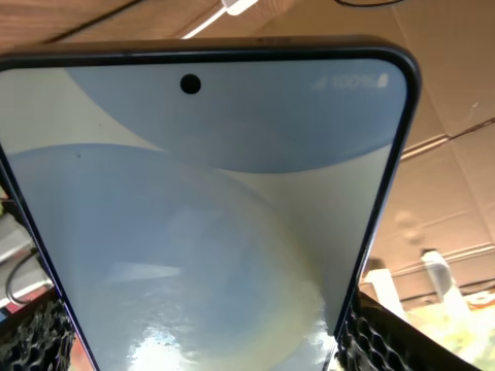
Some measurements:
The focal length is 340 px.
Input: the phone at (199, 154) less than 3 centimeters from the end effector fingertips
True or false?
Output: False.
